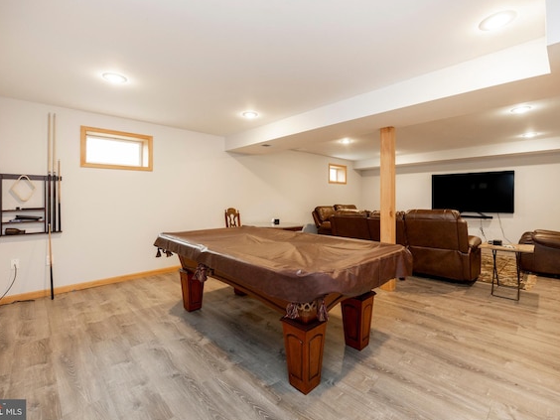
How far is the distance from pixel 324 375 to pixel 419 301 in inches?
74.6

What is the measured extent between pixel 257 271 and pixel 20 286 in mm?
3465

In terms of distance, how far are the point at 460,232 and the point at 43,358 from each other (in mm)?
4411

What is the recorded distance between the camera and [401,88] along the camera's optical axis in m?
2.85

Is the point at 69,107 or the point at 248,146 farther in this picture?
the point at 248,146

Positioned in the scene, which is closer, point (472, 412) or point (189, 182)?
point (472, 412)

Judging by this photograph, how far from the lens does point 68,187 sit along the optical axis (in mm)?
3552

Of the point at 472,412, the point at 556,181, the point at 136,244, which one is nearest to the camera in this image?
the point at 472,412

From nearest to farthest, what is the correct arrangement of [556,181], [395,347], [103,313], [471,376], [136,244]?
[471,376] → [395,347] → [103,313] → [136,244] → [556,181]

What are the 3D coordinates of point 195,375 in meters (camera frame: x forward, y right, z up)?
(1.85, -0.58, -1.13)

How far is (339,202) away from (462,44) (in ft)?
19.7

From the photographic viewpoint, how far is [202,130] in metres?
4.69

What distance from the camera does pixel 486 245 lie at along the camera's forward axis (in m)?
3.44

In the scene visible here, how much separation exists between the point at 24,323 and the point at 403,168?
851cm

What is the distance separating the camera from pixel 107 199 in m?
3.86

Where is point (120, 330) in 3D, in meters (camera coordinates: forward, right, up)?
(2.49, -1.47, -1.11)

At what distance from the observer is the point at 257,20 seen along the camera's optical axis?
1880 mm

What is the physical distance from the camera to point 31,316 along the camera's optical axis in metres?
2.77

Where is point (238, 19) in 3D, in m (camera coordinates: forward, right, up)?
(1.87, -0.28, 1.31)

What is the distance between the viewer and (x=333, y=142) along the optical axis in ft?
19.3

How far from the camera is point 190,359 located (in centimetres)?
203

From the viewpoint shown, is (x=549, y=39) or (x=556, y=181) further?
(x=556, y=181)

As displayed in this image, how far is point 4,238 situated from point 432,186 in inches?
338
